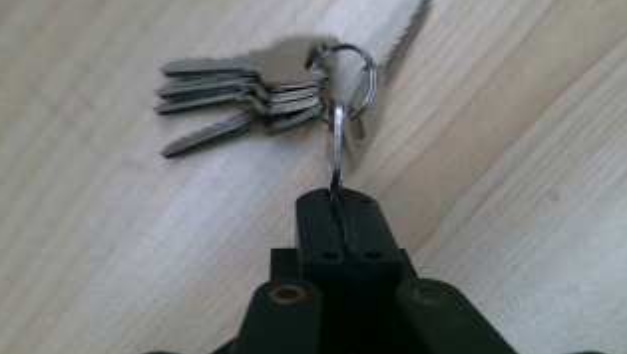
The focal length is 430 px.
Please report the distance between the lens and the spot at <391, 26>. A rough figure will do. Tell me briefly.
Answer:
From where the picture was taken, the spot at <391, 26> is about 0.13 metres away.
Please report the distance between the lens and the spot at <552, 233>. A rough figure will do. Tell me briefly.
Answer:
From where the picture was taken, the spot at <552, 233> is about 0.13 metres away.
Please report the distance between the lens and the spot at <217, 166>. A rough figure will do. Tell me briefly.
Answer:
From where the picture was taken, the spot at <217, 166> is about 0.13 metres away.
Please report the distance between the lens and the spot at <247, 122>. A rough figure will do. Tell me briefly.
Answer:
From where the picture was taken, the spot at <247, 122> is about 0.13 metres away.
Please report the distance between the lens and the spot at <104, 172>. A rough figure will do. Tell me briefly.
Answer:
From where the picture was taken, the spot at <104, 172> is about 0.13 metres away.
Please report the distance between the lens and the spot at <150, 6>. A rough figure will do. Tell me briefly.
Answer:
From where the picture was taken, the spot at <150, 6> is about 0.13 metres away.
